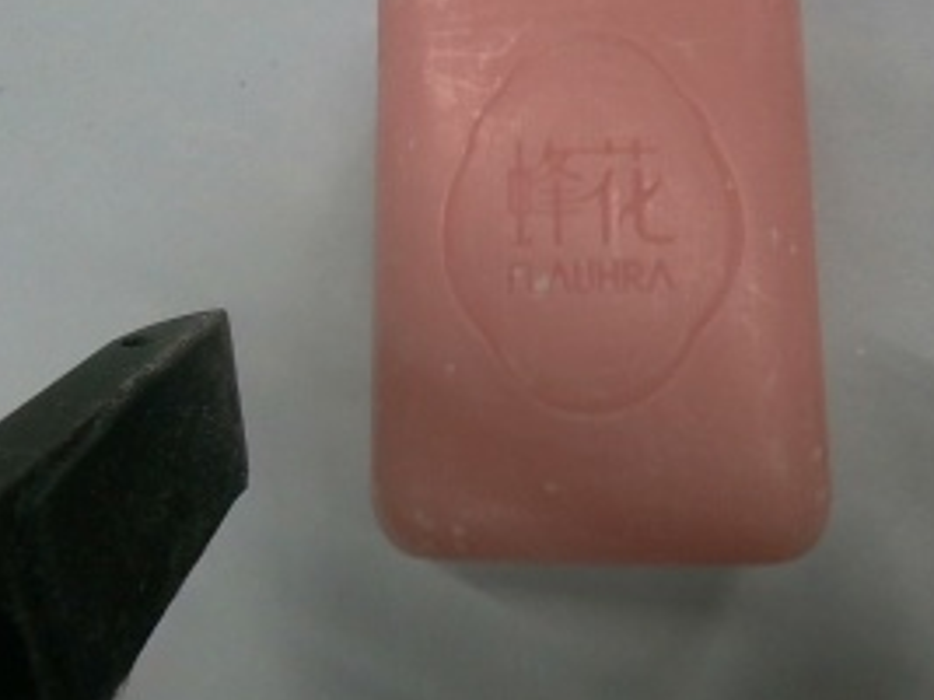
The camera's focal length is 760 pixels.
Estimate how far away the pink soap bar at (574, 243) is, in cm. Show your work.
Real span ≈ 4.9 cm
Edges: (379, 243), (813, 243)
Span in pixels = 813 - 379 = 434 px
Depth = focal length * real span / span in pixels = 760 * 4.9 / 434 = 8.6 cm
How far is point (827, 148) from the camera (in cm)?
11.2
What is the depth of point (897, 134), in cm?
11.1
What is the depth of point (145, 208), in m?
0.121
